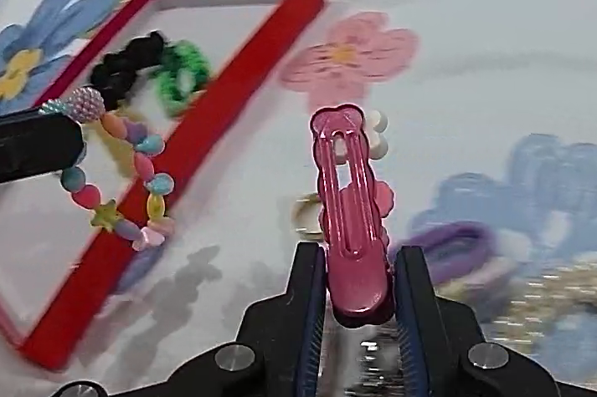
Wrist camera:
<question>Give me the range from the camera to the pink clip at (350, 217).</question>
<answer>12.7 cm</answer>
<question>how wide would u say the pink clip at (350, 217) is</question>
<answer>1.5 cm</answer>
